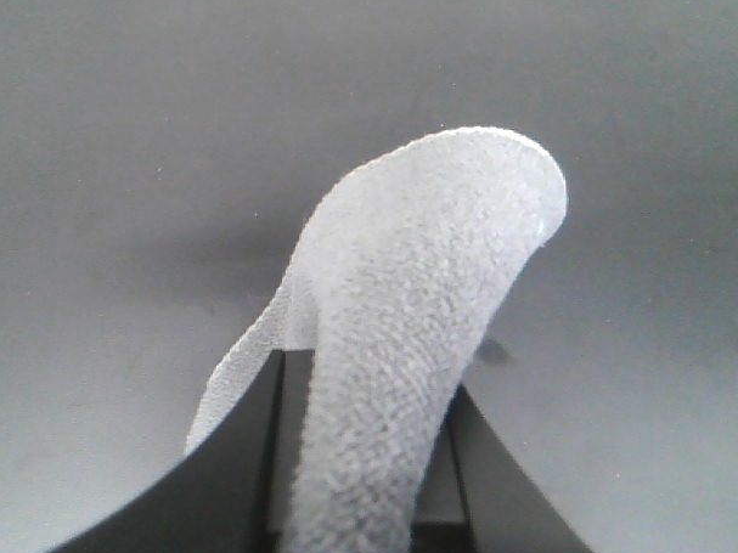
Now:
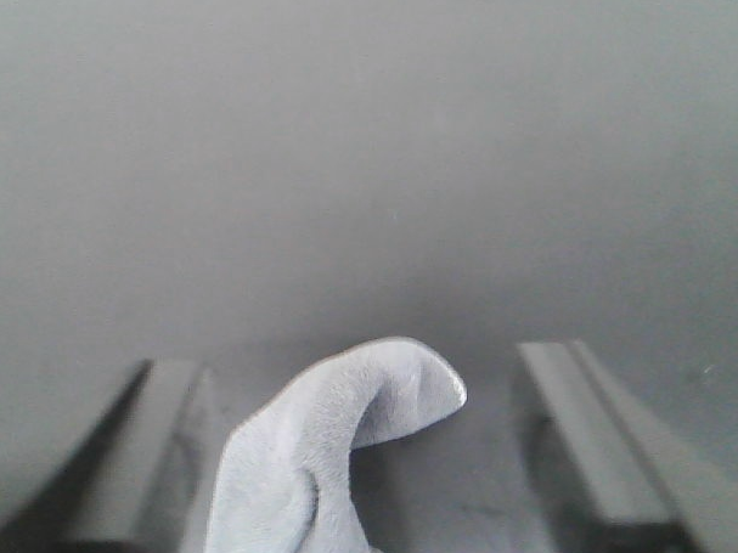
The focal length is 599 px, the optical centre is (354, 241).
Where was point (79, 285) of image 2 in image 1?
[12, 197]
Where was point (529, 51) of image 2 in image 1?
out of view
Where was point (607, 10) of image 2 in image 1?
out of view
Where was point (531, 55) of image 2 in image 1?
out of view
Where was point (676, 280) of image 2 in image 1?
[734, 236]
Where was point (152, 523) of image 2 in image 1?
on the gripper
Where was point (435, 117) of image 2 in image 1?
[478, 6]
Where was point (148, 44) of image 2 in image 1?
out of view
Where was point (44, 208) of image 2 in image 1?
out of view
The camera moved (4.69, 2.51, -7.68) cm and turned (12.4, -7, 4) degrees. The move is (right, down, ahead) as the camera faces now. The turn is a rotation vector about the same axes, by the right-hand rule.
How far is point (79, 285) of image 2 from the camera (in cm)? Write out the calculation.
Match in image 1: (12, 197)
Lens distortion: small
Corrected for the turn = (12, 197) rotated by (-12.4, 7, -4) degrees = (102, 347)
Disparity in y = 347 − 285 = 62 px
Pixels from centre = 347 − 241 = 106 px
Depth = (focal length × move down − pixels from centre × move ahead) ÷ disparity = (599 × 2.51 − 106 × (-7.68)) ÷ 62 = (1503.49 − (-814.08)) ÷ 62 = 2317.57 ÷ 62 = 37.4 cm
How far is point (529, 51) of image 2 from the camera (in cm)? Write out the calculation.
Match in image 1: out of view, so can't triangulate
Depth by eye ≈ 44.7 cm
